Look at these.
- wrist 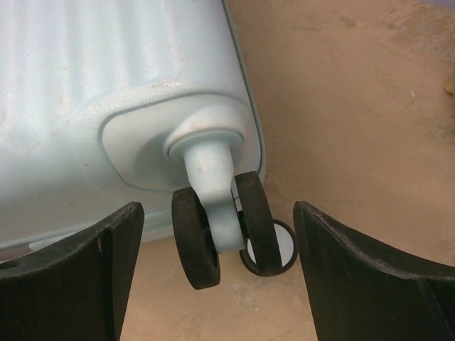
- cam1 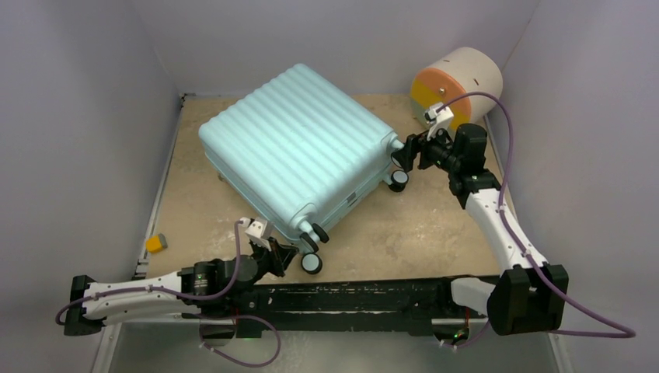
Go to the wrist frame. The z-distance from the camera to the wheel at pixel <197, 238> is 0.14 m.
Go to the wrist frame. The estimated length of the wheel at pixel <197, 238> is 0.05 m.
